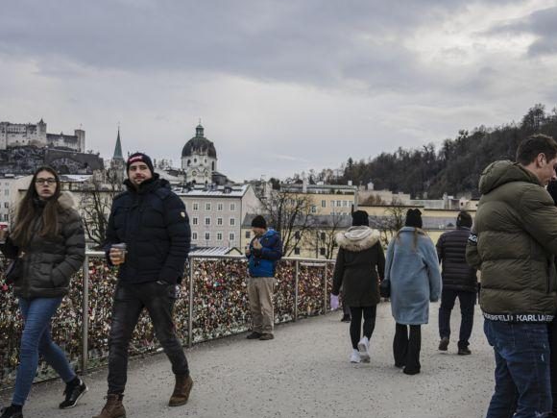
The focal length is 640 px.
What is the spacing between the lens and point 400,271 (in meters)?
7.45

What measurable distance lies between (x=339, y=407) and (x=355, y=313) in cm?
278

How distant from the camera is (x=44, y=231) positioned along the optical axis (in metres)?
5.19

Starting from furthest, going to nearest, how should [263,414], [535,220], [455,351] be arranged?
[455,351] > [263,414] > [535,220]

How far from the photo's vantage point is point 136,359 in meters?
7.76

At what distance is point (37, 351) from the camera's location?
16.6 feet

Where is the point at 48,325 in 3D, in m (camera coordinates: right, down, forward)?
(-1.86, 0.95, 5.24)

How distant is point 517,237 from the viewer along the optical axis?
3.20 metres

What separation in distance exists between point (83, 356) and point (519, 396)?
5077mm

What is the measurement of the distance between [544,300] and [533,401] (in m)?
0.52

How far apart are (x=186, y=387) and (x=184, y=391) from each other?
39 millimetres

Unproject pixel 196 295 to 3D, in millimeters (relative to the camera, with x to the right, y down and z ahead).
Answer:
(-1210, 1289, 9467)

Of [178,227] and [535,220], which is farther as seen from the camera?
[178,227]

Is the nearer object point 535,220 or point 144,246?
point 535,220

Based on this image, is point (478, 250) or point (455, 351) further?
point (455, 351)

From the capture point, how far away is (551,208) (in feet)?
10.2

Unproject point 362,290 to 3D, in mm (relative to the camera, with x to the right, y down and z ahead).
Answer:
(1079, 1050, 8065)

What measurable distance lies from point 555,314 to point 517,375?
0.47m

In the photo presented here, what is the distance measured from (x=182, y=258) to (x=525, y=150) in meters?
2.94

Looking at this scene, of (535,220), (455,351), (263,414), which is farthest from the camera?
(455,351)

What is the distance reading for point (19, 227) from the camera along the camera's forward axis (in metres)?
5.25

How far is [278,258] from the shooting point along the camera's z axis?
33.9ft

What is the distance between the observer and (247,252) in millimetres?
10674
